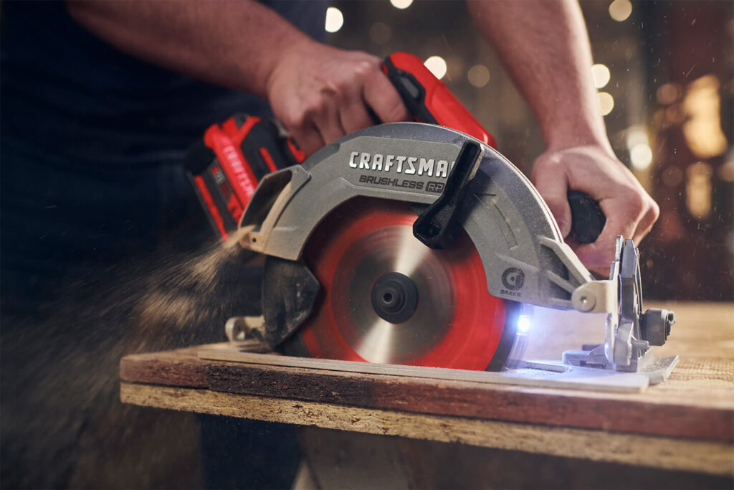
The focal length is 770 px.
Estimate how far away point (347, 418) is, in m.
0.55
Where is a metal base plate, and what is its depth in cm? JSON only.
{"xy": [510, 375], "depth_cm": 53.5}
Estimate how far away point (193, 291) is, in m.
0.79
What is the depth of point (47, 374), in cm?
80.0
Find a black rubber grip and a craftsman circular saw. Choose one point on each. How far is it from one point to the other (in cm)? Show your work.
Black rubber grip: pixel (585, 217), depth ~ 63.1 cm
Craftsman circular saw: pixel (421, 247), depth ~ 61.4 cm
Gap in the image plane ~ 13.8 cm
Depth gap = 63.1 - 61.4 = 1.7 cm
Distance = sqrt(gap in the image plane**2 + depth gap**2) = sqrt(13.8**2 + 1.7**2) = 13.9 cm
